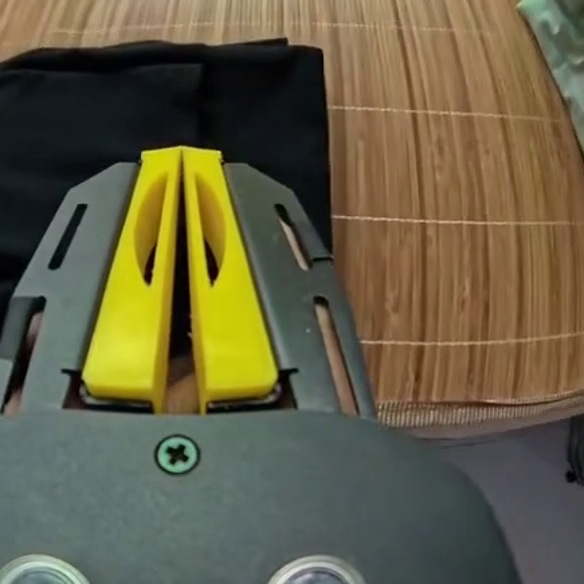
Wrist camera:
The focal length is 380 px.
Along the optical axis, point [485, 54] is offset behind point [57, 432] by 25.2 cm.
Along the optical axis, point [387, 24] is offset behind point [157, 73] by 4.5 cm.
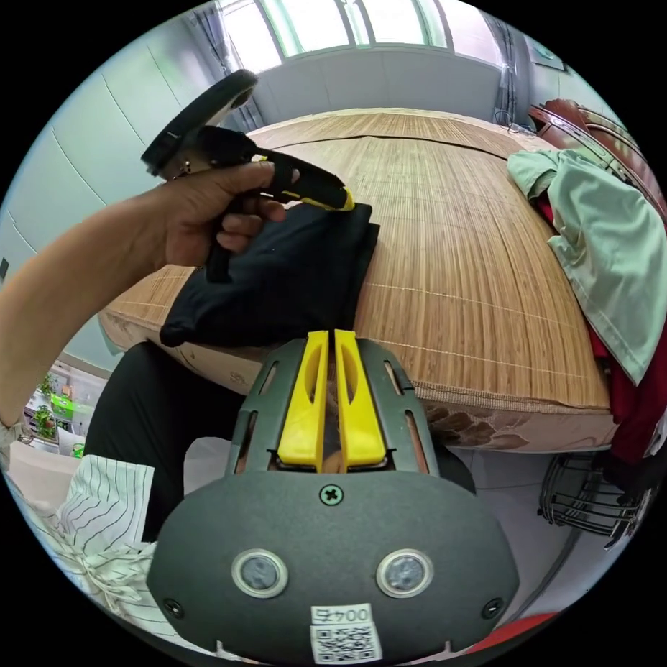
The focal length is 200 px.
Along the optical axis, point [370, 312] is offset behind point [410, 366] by 4.2 cm.
